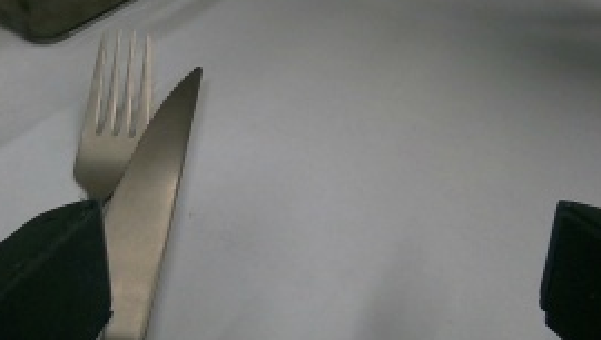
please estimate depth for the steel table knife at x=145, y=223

15.3 centimetres from the camera.

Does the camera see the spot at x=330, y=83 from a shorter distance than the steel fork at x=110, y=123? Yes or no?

No

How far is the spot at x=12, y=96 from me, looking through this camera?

18.5 centimetres, roughly.

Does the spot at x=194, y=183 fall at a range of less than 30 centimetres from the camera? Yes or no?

Yes

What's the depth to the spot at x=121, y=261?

The spot at x=121, y=261 sits about 14.2 centimetres away.

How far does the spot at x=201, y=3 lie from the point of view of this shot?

25.5 centimetres or so.

